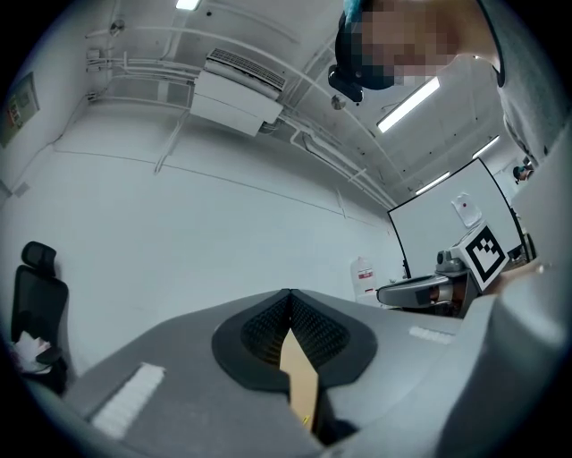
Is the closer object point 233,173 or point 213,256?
point 213,256

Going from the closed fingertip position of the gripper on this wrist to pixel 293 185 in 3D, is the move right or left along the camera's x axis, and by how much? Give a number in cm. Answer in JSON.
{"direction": "right", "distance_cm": 7.3}

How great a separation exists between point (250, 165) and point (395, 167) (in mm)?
2832

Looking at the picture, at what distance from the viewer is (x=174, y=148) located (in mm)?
979

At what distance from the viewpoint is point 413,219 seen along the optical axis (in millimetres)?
1050

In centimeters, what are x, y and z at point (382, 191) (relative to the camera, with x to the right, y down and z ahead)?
(206.8, -74.3, 252.1)

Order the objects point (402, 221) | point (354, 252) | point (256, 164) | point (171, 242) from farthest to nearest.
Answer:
1. point (354, 252)
2. point (256, 164)
3. point (402, 221)
4. point (171, 242)

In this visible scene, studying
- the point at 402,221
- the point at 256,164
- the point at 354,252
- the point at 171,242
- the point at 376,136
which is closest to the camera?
the point at 171,242

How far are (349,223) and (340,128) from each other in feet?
5.870

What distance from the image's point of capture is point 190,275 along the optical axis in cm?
73.5

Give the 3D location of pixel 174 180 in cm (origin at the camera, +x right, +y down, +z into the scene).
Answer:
(-92.4, -37.7, 88.6)

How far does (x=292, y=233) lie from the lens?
1.373 m

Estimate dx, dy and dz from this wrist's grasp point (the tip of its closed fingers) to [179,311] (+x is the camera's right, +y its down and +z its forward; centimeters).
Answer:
(-66.2, 46.5, 49.3)

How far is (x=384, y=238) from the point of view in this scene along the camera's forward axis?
2978 millimetres

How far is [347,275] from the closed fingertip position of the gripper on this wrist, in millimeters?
1762

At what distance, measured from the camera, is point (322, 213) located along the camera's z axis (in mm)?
1812

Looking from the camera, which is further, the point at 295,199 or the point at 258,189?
the point at 295,199

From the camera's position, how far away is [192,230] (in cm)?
85.0

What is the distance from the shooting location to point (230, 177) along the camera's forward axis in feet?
3.987

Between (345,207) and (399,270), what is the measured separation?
2.638m

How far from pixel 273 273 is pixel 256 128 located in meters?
1.559

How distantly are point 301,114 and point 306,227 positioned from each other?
151.2cm

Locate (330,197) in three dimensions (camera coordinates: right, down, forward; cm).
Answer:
(71.0, -48.0, 215.3)

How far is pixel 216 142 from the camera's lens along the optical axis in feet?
4.263

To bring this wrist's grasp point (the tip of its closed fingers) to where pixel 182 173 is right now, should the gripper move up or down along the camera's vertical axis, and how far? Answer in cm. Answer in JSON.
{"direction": "up", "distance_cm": 51.2}

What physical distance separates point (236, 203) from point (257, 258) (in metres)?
0.522

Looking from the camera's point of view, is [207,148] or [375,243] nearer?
[207,148]
